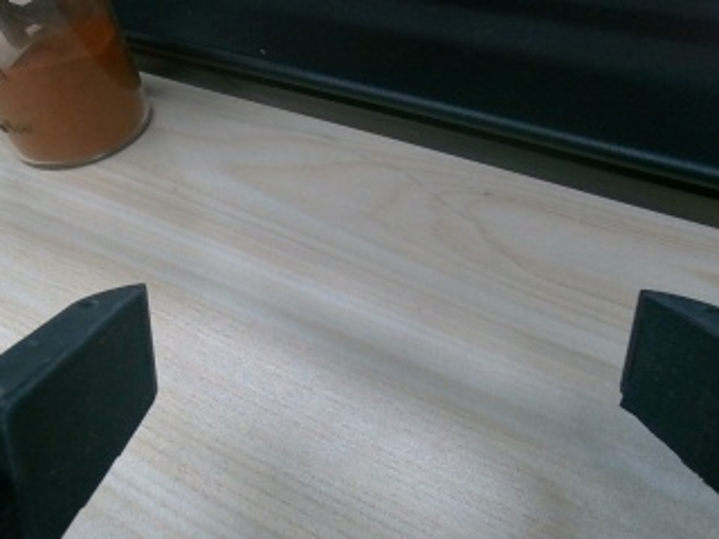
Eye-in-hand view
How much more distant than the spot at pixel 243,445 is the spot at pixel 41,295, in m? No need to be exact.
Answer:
0.04
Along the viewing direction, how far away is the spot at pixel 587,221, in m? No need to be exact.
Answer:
0.21
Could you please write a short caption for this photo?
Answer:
Gripper above a wood-grain tabletop
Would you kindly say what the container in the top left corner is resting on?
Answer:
The pale wood-grain surface
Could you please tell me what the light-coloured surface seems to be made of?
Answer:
It seems to be made of wood or a wood-effect laminate.
